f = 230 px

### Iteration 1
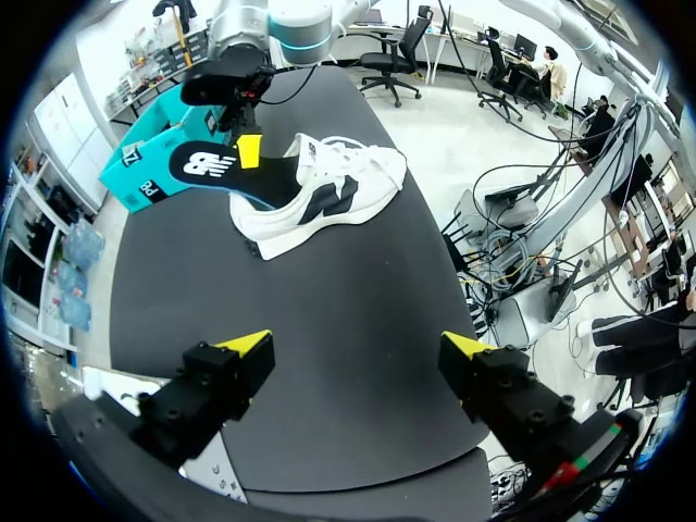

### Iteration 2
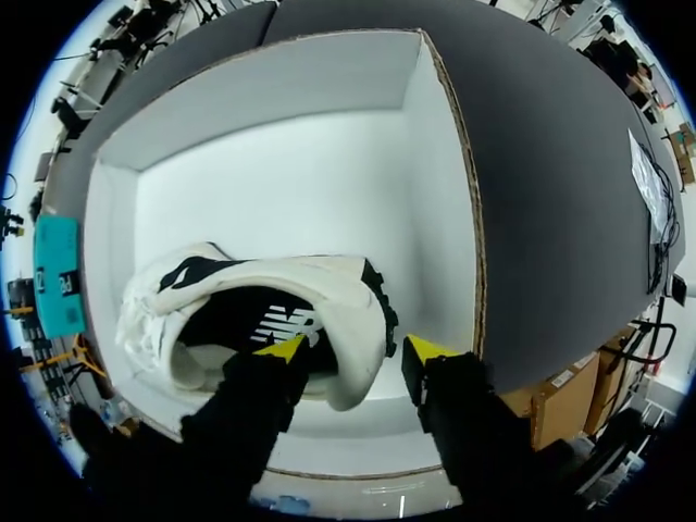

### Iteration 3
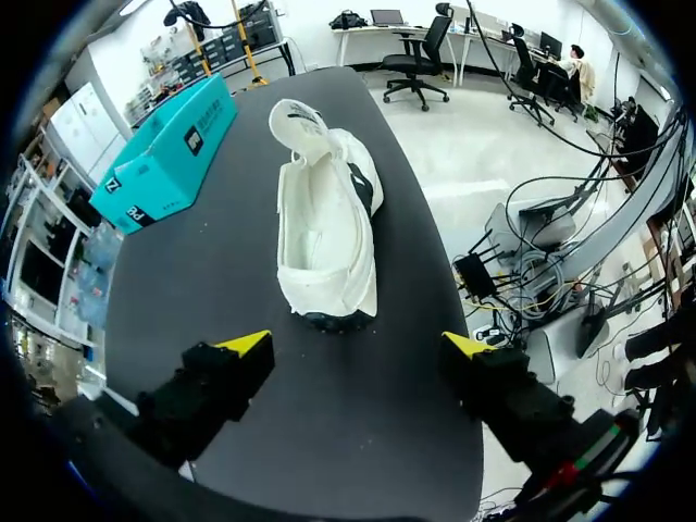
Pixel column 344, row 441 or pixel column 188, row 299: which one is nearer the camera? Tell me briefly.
Pixel column 344, row 441 is in front.

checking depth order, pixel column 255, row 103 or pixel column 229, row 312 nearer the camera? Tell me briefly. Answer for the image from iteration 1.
pixel column 255, row 103

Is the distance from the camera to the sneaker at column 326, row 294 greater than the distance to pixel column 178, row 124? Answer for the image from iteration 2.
no

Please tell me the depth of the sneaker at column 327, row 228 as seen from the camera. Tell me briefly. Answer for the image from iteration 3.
That's 23.5 centimeters.

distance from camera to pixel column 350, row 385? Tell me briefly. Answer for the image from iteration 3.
I'd say 21.0 centimeters.

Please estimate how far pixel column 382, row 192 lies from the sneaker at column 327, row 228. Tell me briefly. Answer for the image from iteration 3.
11.3 centimeters

